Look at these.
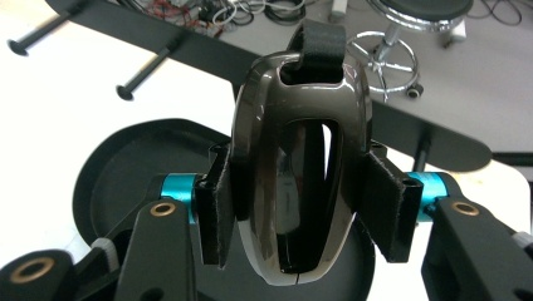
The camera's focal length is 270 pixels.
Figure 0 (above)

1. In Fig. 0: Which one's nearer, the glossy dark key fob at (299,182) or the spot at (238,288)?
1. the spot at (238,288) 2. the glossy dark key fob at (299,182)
2. the glossy dark key fob at (299,182)
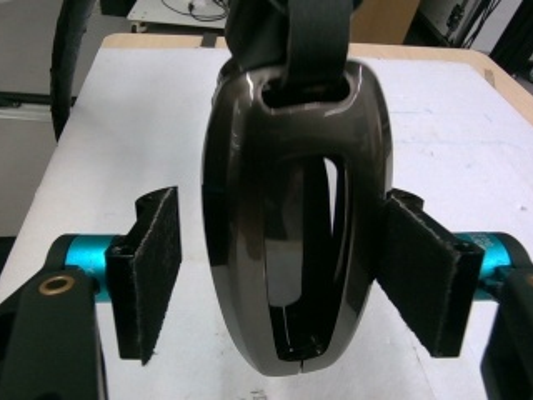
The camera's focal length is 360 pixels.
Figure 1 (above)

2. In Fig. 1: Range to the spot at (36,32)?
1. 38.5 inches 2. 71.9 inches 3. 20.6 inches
2. 71.9 inches
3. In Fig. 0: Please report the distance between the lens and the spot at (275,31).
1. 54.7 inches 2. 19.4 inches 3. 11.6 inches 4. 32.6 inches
1. 54.7 inches
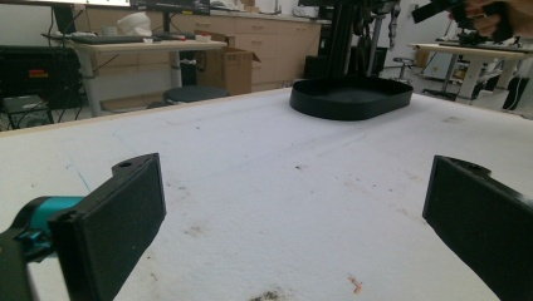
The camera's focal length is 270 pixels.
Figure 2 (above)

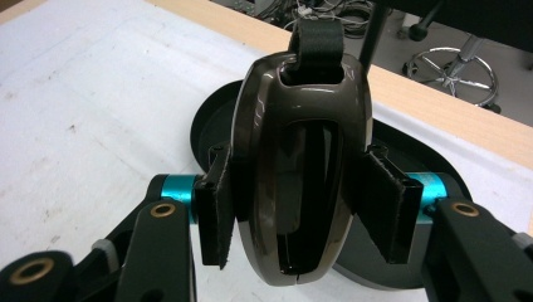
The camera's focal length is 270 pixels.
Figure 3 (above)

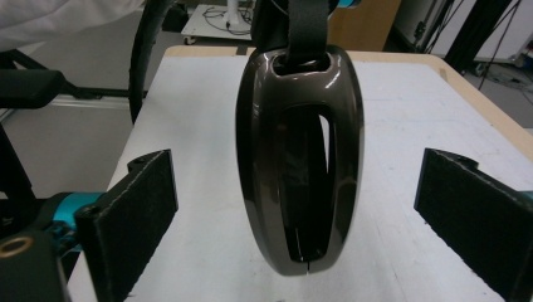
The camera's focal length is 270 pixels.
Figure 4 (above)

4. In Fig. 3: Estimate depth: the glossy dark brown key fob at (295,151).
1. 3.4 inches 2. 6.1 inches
1. 3.4 inches
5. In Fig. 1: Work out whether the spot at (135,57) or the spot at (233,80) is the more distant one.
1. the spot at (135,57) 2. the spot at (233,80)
1. the spot at (135,57)
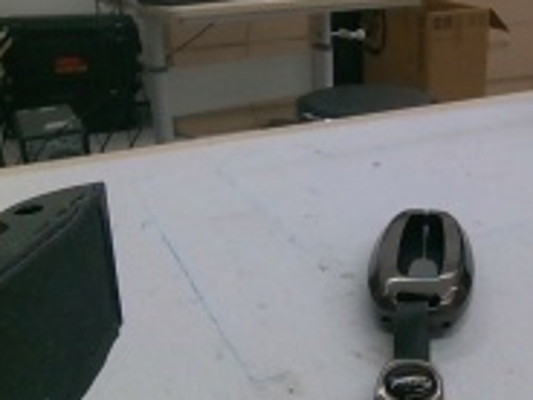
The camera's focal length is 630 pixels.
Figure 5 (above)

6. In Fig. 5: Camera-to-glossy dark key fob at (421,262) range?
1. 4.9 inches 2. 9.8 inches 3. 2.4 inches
2. 9.8 inches
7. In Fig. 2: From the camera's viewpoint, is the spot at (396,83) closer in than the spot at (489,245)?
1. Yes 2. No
2. No
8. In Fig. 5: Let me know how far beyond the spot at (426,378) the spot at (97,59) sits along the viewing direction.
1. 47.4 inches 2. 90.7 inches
2. 90.7 inches
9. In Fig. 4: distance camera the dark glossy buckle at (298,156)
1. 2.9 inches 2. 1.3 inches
1. 2.9 inches
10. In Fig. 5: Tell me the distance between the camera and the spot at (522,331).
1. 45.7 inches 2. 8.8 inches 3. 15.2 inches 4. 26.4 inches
2. 8.8 inches
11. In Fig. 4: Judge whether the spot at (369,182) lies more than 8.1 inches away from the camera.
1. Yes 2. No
1. Yes
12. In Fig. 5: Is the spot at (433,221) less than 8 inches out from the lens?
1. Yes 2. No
2. No
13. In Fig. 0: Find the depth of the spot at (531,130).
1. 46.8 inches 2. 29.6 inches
1. 46.8 inches
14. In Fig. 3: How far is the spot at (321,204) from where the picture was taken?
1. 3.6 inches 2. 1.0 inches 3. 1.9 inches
1. 3.6 inches
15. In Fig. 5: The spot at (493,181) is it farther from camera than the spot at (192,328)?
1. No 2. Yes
2. Yes
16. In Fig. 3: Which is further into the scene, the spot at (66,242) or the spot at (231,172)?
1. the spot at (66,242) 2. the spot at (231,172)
1. the spot at (66,242)
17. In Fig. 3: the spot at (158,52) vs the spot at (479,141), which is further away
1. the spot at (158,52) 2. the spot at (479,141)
1. the spot at (158,52)
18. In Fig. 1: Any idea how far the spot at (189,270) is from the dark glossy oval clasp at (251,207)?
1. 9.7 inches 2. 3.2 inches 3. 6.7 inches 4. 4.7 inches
3. 6.7 inches
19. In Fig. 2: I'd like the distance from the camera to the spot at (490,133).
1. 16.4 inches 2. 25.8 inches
1. 16.4 inches
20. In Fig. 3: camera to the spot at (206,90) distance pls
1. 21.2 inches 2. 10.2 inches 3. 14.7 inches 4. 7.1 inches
3. 14.7 inches
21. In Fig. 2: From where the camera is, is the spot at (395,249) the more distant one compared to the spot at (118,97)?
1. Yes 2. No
2. No
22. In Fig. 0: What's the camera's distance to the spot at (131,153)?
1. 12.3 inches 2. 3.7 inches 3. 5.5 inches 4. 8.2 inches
1. 12.3 inches
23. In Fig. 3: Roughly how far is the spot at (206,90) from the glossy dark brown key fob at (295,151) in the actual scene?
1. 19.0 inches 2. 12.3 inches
2. 12.3 inches
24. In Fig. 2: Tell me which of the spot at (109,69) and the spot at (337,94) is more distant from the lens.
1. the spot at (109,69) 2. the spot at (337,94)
1. the spot at (109,69)
